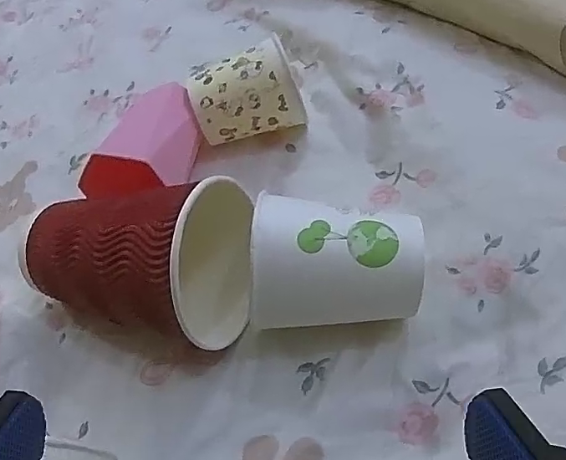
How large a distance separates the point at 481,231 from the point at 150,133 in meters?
0.205

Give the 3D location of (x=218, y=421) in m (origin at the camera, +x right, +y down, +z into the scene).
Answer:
(-0.032, 0.097, 0.246)

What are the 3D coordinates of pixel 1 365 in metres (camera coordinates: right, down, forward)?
(-0.175, 0.084, 0.279)

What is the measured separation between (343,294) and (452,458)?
0.095 metres

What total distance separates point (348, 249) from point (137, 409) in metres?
0.140

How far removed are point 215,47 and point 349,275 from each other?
0.305 meters

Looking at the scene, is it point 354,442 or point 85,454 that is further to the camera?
point 354,442

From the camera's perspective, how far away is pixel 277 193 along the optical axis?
1.108 feet

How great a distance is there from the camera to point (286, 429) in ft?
0.784

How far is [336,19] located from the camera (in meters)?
0.417

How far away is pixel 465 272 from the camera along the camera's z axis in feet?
0.887

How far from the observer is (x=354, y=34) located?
0.399 meters

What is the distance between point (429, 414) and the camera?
23.2cm

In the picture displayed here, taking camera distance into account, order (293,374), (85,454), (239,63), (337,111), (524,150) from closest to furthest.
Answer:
(85,454), (293,374), (524,150), (239,63), (337,111)

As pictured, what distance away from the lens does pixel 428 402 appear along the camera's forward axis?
0.774 feet

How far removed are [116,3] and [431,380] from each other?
517mm

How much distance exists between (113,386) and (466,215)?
0.738 feet

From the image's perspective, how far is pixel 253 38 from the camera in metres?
0.448

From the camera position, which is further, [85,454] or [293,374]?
[293,374]

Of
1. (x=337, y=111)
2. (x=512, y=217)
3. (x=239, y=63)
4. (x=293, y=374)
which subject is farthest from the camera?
(x=337, y=111)

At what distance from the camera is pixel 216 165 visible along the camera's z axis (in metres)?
0.358

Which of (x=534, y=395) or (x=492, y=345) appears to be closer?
(x=534, y=395)

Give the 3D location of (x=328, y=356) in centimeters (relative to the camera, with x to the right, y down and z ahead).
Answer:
(2.4, 6.5, 26.0)
